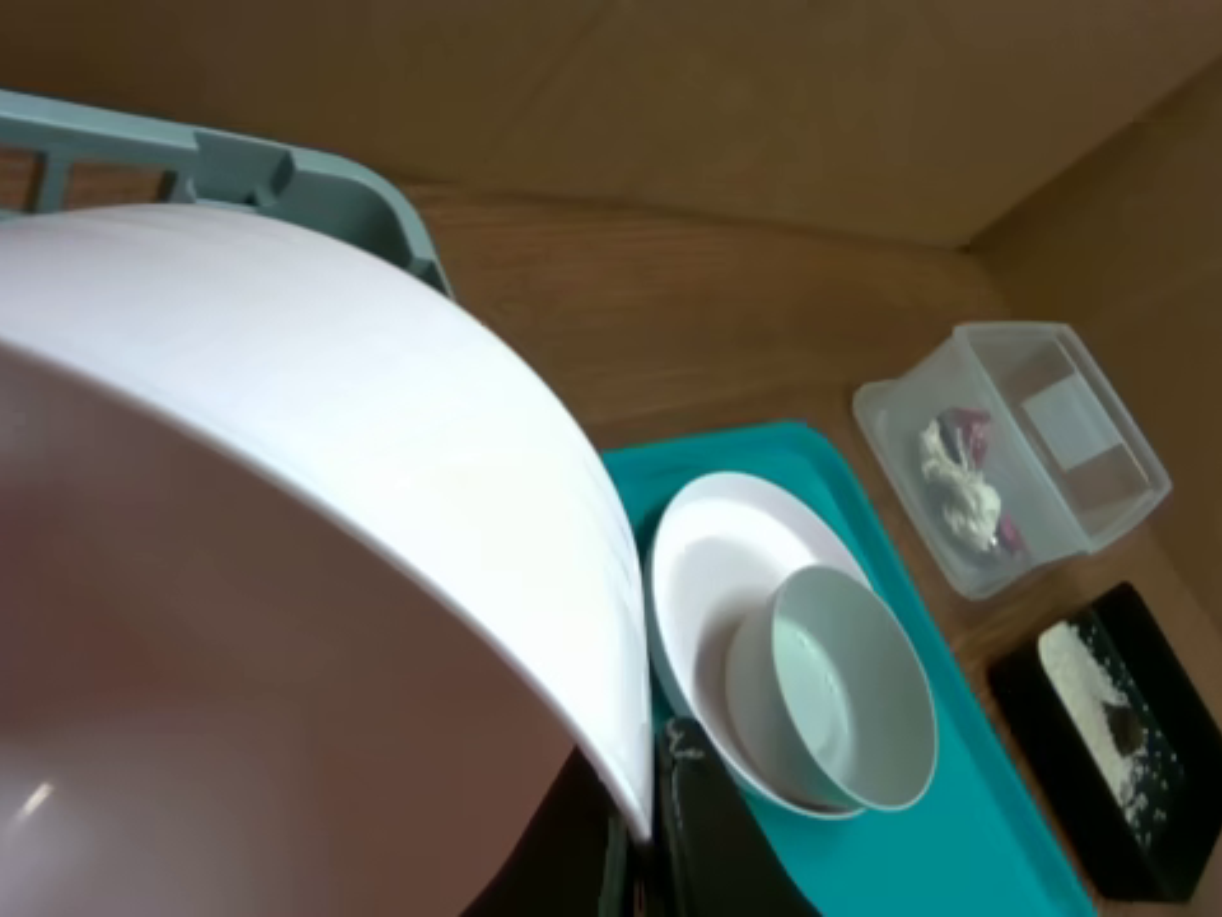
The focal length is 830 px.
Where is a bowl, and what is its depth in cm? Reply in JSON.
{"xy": [828, 689], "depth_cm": 45.1}
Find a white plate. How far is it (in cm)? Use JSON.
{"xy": [742, 536], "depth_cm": 47.5}
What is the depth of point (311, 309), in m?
0.078
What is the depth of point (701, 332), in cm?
57.2
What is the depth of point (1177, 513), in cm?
102.4
